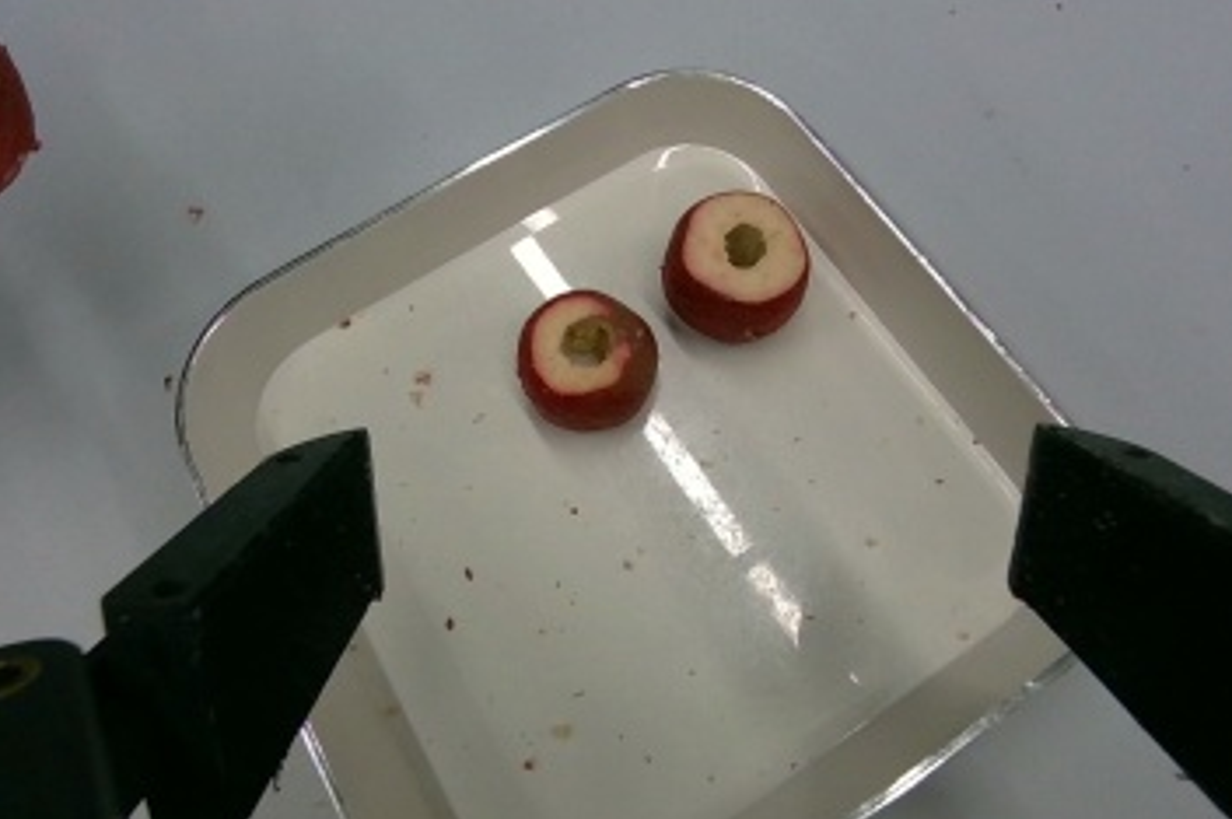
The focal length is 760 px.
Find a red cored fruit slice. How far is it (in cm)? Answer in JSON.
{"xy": [586, 344], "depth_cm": 15.3}
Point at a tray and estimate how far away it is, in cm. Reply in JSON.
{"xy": [701, 631], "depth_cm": 15.1}
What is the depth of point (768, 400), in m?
0.166
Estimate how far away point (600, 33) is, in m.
0.206
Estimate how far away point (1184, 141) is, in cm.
18.6
